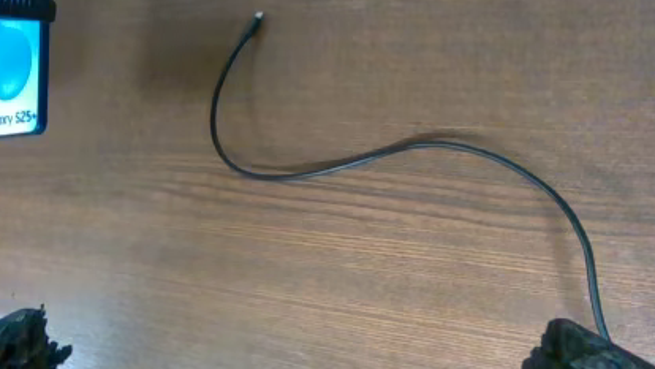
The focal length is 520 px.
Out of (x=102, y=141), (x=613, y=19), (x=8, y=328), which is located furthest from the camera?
(x=102, y=141)

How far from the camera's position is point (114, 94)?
1.528 feet

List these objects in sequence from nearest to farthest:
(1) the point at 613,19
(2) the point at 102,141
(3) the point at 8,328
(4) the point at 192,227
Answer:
(3) the point at 8,328
(1) the point at 613,19
(4) the point at 192,227
(2) the point at 102,141

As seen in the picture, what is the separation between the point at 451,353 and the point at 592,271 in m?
0.104

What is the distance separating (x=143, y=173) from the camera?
0.444 meters

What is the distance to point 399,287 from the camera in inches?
14.57

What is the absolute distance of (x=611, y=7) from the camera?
359 millimetres

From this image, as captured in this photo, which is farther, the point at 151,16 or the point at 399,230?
the point at 151,16

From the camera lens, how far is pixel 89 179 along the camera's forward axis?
0.458 m

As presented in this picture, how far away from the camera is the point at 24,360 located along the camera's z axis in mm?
86

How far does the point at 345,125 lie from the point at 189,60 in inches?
6.33

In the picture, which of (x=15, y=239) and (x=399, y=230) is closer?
(x=399, y=230)

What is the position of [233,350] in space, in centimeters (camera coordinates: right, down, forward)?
(-7.3, 12.6, 39.6)

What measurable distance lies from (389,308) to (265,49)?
0.231 m

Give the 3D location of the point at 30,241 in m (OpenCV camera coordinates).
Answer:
(-0.278, 0.053, 0.466)

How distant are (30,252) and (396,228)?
1.108 ft

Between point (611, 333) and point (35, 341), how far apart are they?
33.8 cm

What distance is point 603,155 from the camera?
34.7 cm

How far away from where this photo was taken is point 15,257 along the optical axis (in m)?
0.468

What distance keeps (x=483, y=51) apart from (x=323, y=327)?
233mm

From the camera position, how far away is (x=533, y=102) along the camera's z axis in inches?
14.32

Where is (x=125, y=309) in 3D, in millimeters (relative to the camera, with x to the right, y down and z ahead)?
(-170, 105, 427)

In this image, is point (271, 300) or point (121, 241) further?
point (121, 241)
